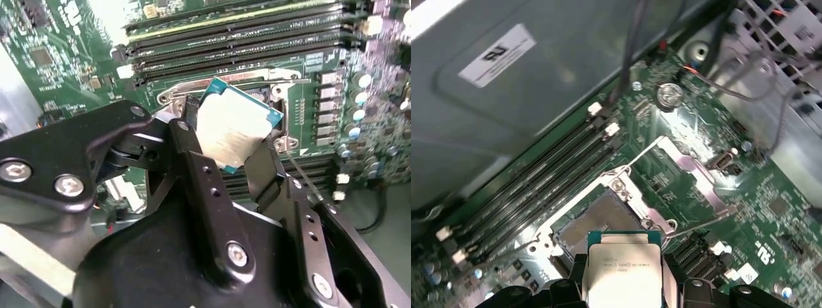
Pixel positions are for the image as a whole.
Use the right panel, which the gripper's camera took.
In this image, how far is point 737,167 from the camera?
0.20 metres

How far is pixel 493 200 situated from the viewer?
0.20 metres

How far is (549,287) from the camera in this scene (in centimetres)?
10.3

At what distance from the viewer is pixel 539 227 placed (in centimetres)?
20.0

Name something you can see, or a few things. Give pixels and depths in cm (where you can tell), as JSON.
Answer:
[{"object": "cpu cover", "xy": [695, 168]}, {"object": "green motherboard", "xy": [772, 198], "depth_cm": 20.2}]

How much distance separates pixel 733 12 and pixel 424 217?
0.952ft

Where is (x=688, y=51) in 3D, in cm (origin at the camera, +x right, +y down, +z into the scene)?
(6.5, -9.3, 23.2)

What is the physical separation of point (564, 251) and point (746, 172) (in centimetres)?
15.6

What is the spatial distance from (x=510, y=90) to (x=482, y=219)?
12.1 centimetres

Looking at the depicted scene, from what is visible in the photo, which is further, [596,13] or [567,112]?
[567,112]

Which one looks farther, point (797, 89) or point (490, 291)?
point (797, 89)

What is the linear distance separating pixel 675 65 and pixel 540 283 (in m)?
0.20

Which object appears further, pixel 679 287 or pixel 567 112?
pixel 567 112

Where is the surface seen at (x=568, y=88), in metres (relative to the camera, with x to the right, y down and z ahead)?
(-0.032, -0.044, 0.173)

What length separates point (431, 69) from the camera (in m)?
0.09

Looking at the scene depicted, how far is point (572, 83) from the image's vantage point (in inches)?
6.69

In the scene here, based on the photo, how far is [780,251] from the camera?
0.20 metres

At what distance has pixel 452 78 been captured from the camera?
9.4cm
